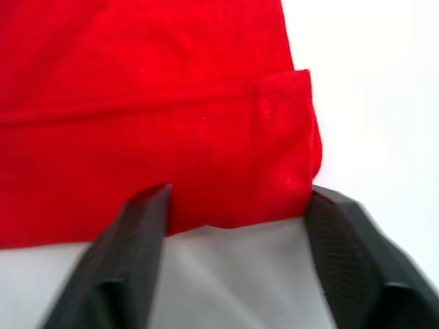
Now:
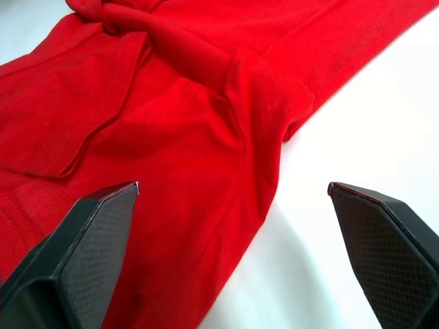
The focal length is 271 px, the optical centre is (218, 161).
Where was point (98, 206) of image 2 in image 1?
on the gripper
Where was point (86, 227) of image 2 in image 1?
on the gripper
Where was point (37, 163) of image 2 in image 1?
out of view
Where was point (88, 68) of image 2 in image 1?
out of view
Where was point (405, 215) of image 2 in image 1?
on the gripper
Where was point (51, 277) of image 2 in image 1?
on the gripper
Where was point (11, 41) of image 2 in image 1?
out of view
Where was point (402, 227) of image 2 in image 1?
on the gripper
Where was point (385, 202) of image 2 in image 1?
on the gripper
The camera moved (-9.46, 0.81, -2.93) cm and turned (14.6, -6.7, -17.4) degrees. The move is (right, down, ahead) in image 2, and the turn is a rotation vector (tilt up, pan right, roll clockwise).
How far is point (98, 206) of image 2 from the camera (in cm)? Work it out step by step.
Same point in image 1: it moves with the camera, so can't triangulate
Estimated depth ≈ 7.1 cm
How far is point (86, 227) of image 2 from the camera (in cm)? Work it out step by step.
Same point in image 1: it moves with the camera, so can't triangulate
Estimated depth ≈ 6.5 cm
